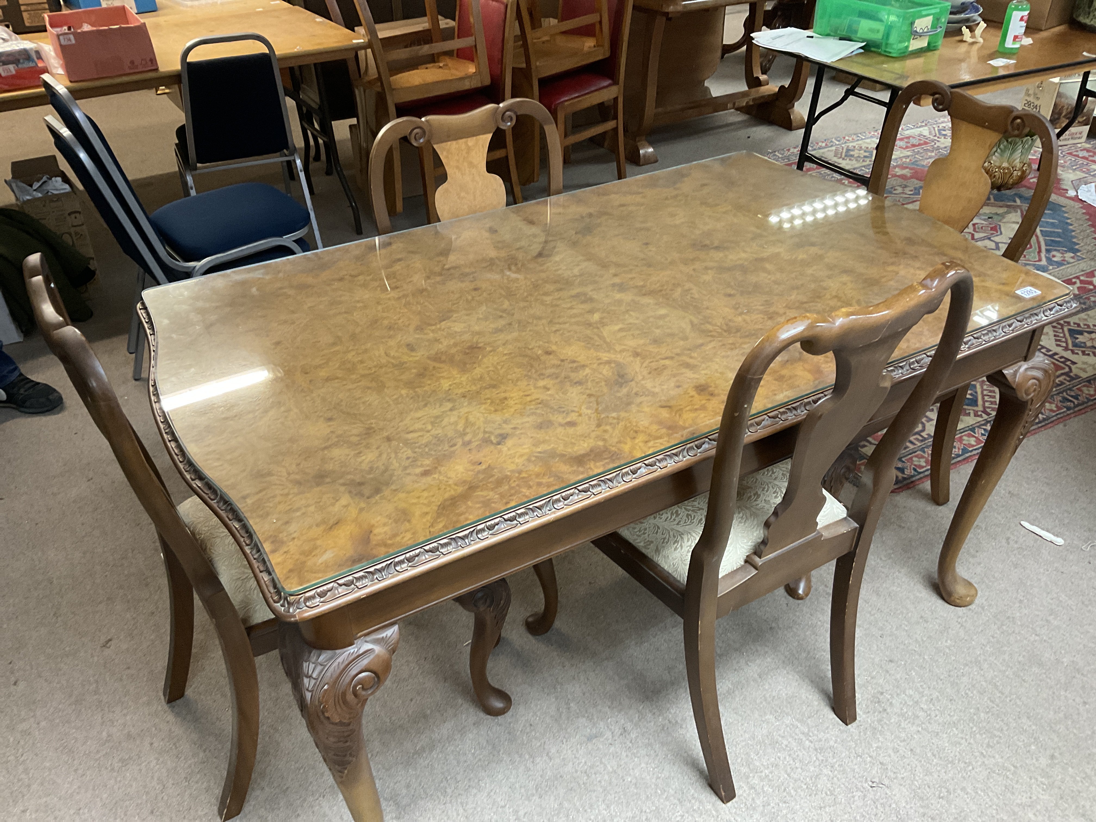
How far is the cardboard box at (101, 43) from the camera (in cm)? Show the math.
Edges: (52, 47), (148, 33)
True span ≈ 31.5 cm
Span in pixels = sqrt((148 - 52)^2 + (47 - 33)^2) = 97 px
Focal length ≈ 810 px
Distance from the camera = focal length * true span / span in pixels = 810 * 31.5 / 97 = 263.0 cm
